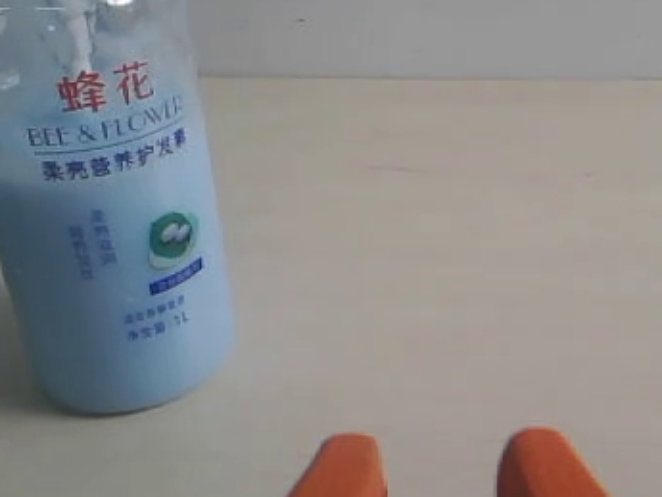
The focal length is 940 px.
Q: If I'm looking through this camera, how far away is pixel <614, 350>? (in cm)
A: 40.9 centimetres
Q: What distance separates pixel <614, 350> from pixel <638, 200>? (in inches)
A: 5.3 inches
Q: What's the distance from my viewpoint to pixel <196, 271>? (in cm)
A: 38.4 centimetres
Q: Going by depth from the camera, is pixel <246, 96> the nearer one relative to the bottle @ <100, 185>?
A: No
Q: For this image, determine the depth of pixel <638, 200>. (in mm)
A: 513 millimetres
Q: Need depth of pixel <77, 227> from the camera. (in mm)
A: 351 millimetres
